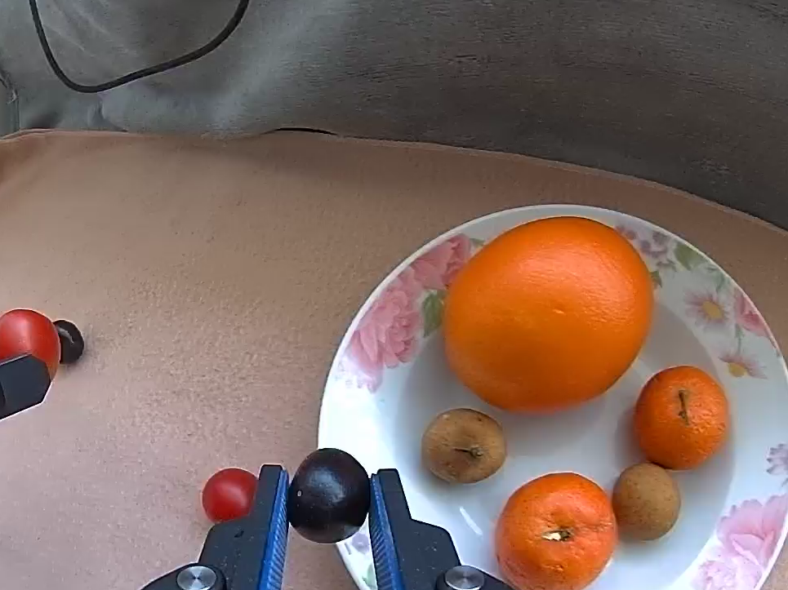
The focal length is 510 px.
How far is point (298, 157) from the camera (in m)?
0.27
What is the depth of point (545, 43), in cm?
14.4
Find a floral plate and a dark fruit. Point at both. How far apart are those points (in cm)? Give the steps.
Floral plate: at (688, 582), depth: about 12.2 cm
Dark fruit: at (330, 486), depth: about 11.3 cm
Gap in the image plane: about 12.8 cm
Depth gap = 12.2 - 11.3 = 0.9 cm
Total distance = sqrt(gap in the image plane^2 + depth gap^2) = sqrt(12.8^2 + 0.9^2) = 12.8 cm
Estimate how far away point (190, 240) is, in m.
0.27
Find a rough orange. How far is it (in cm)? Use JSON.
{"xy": [679, 416], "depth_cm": 13.1}
